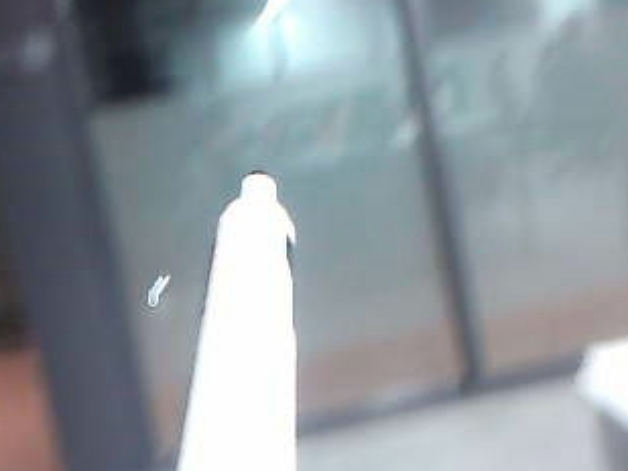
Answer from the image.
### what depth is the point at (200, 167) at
2.68 m

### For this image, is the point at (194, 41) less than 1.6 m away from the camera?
No

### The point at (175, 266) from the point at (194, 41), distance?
0.67 m

